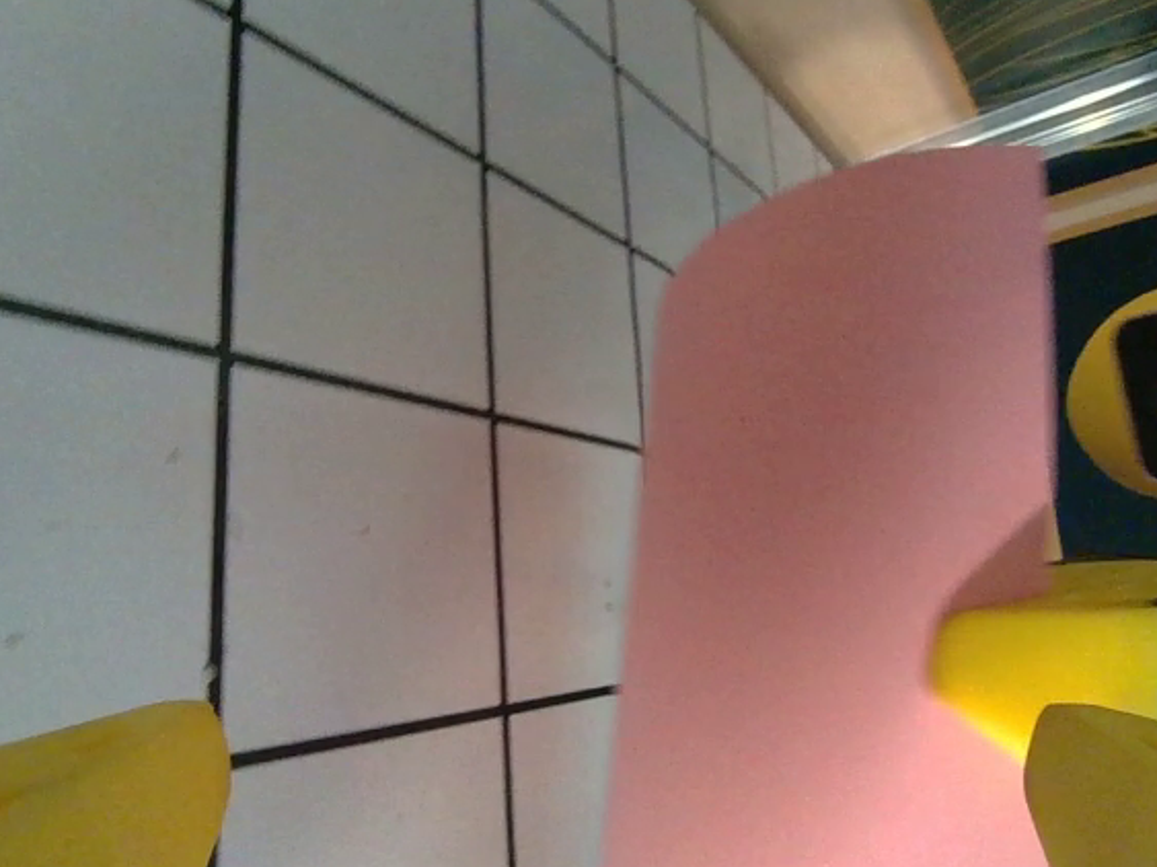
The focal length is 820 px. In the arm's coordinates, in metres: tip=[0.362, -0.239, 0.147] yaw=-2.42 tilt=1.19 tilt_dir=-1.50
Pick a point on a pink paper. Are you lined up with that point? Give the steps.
Pink paper: at (847, 473)
Where the gripper would land if lowered vertically: (71, 746)
Gap right in the image ~ 0.070 m
Gap up in the image ~ 0.051 m
Image right, in the arm's axes = (cos(yaw), sin(yaw)) = (cos(-2.42), sin(-2.42)) = (-0.751, -0.661)
Image up, in the arm's axes = (-sin(yaw), cos(yaw)) = (0.661, -0.751)
Move = gap right * image right + gap up * image up = 0.070 * (-0.751, -0.661) + 0.051 * (0.661, -0.751) = (-0.019, -0.085) m
Target = tip + move = (0.362, -0.239) + (-0.019, -0.085) = (0.343, -0.324) m
Length of the move = sqrt((-0.019)**2 + (-0.085)**2) = 0.087 m
Lined up (within 0.02 m)? 0.087 >= 0.02, so no
